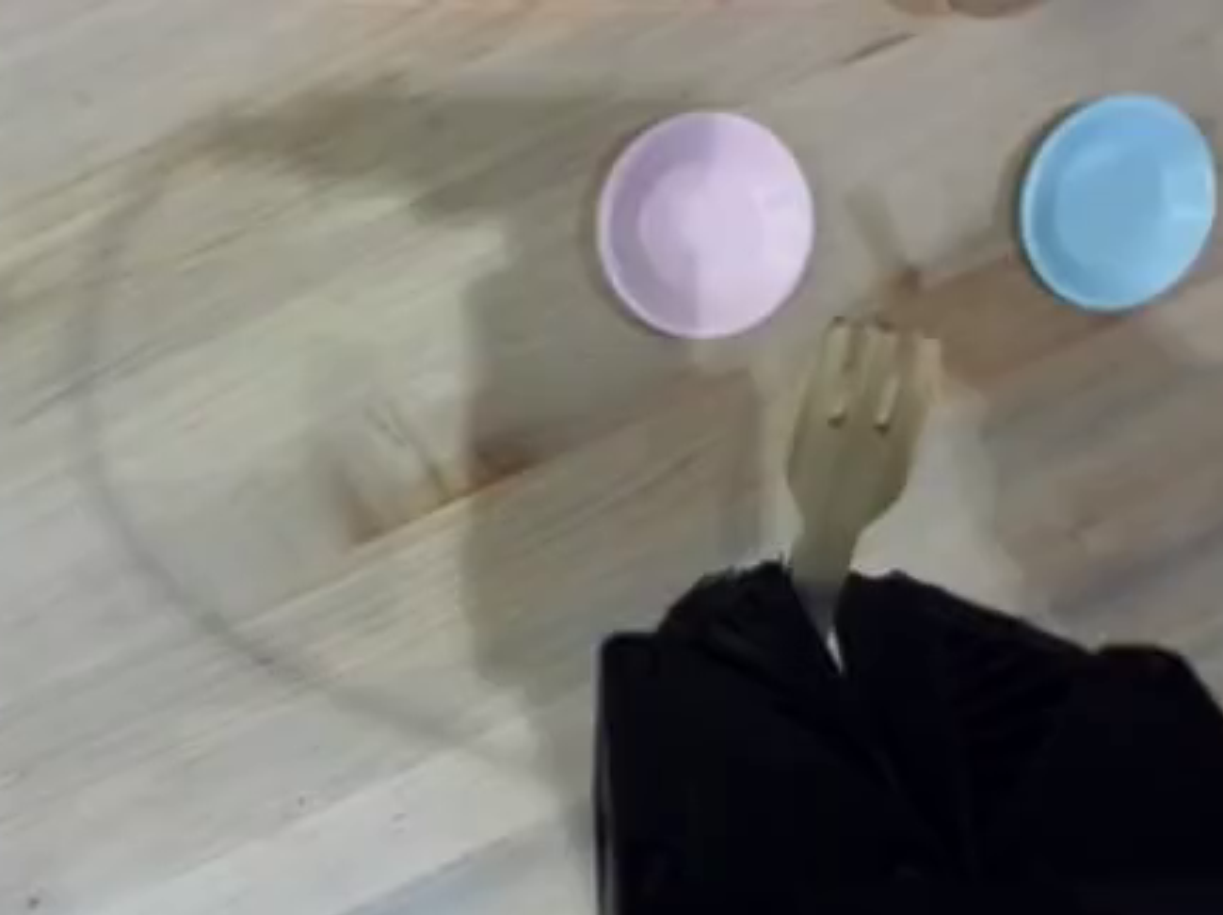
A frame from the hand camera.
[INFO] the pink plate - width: 8.0 centimetres.
